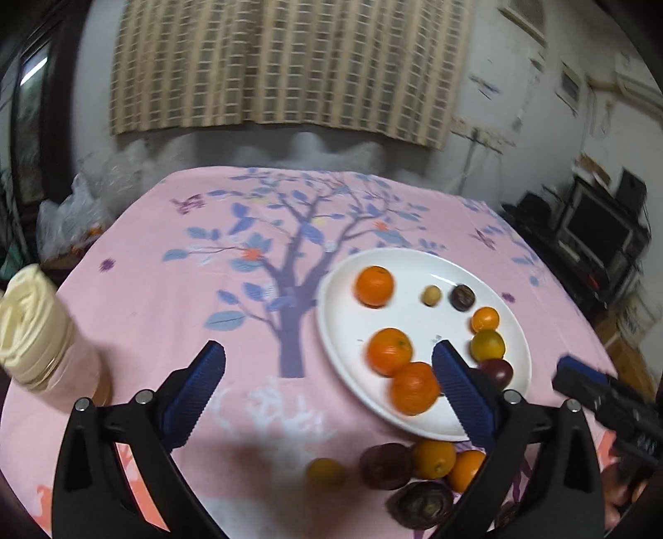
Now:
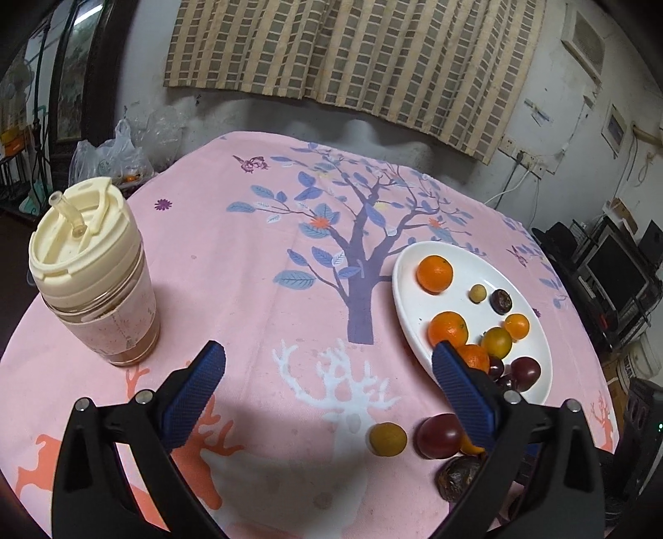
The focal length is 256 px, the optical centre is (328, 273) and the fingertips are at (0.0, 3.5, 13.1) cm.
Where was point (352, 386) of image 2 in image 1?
[285, 423]
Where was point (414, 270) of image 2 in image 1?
[350, 286]
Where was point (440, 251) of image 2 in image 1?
[379, 259]
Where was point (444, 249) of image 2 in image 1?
[385, 256]
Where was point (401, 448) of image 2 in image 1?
[343, 482]
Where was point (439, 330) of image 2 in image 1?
[375, 352]
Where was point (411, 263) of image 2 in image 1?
[344, 280]
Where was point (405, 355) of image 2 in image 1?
[339, 384]
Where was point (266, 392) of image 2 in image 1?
[202, 436]
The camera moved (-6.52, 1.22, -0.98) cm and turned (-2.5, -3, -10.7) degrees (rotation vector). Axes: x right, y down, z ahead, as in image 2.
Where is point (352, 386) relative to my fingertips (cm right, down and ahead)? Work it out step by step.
Same point in image 1: (285, 423)
Lens distortion: too large to triangulate
Depth ≈ 19.2 cm
Right of the camera ≈ 2.0 cm
Down from the camera ≈ 9.2 cm
From the fingertips = (right, down, depth) - fingertips = (2.0, 9.2, 19.2) - (0.0, 3.5, 13.1) = (2.0, 5.7, 6.1) cm
Between the fingers? no
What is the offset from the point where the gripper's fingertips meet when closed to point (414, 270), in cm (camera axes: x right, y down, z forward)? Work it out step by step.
Same point in image 1: (350, 286)
Lens distortion: too large to triangulate
Depth ≈ 29.7 cm
Right of the camera ≈ 10.4 cm
Down from the camera ≈ -0.3 cm
From the fingertips = (right, down, depth) - fingertips = (10.4, -0.3, 29.7) - (0.0, 3.5, 13.1) = (10.4, -3.8, 16.6) cm
Between the fingers? no
